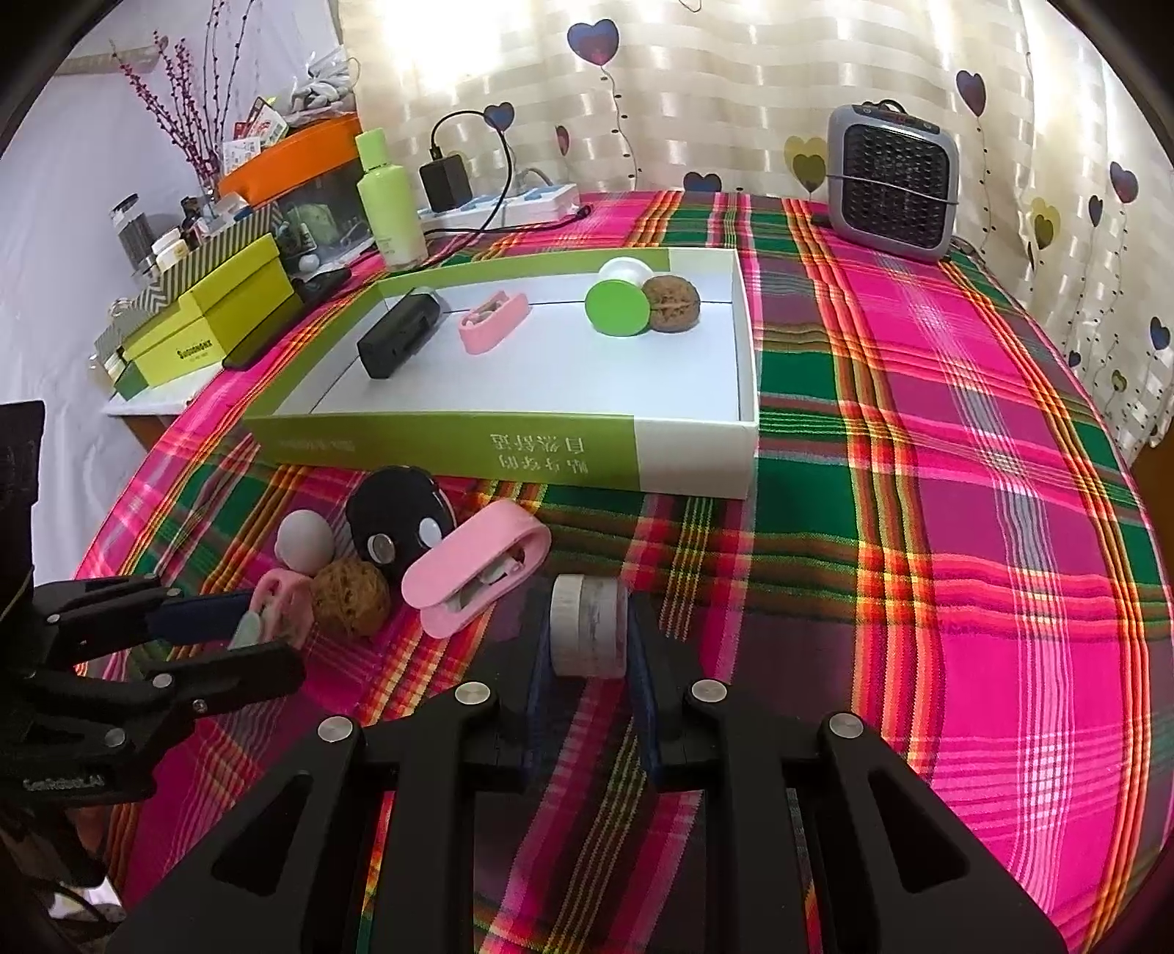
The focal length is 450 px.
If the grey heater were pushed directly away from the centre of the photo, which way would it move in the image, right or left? right
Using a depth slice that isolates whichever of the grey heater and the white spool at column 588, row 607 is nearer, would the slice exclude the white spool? no
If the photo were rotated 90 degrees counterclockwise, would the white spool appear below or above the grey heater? below
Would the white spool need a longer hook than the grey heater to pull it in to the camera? no
